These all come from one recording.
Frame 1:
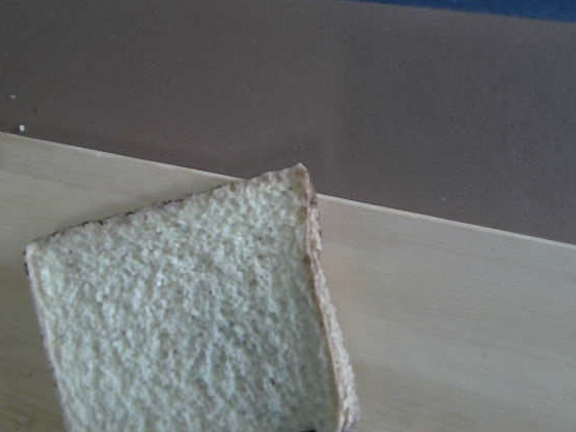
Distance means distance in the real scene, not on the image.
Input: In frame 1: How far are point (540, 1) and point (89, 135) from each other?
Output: Point (540, 1) and point (89, 135) are 18.4 cm apart.
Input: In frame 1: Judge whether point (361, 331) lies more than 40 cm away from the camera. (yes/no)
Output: no
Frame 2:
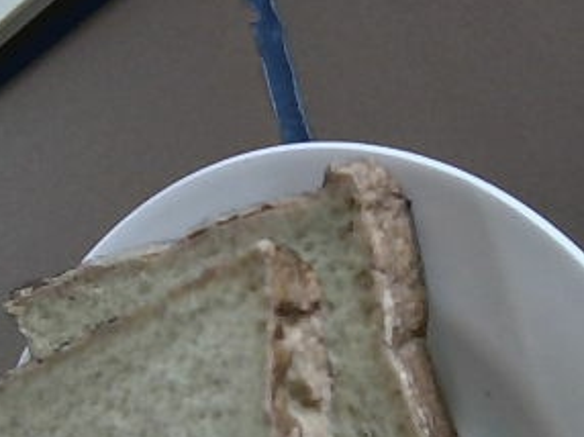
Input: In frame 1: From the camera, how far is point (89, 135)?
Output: Seen from the camera, point (89, 135) lies at a depth of 20.4 cm.
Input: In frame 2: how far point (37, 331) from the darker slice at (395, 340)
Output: Taking depth into account, point (37, 331) and the darker slice at (395, 340) are 9.7 cm apart.
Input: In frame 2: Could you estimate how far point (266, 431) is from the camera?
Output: In camera coordinates, point (266, 431) has a depth of 17.5 cm.
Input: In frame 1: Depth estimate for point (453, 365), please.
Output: Point (453, 365) sits 15.5 cm from the camera.
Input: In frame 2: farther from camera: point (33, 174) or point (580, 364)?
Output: Between point (33, 174) and point (580, 364), the greater distance from the camera belongs to point (33, 174).
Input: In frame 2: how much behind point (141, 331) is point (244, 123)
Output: With point (141, 331) set to zero depth, point (244, 123) sits at 8.4 cm.
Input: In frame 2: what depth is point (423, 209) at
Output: Seen from the camera, point (423, 209) lies at a depth of 20.1 cm.
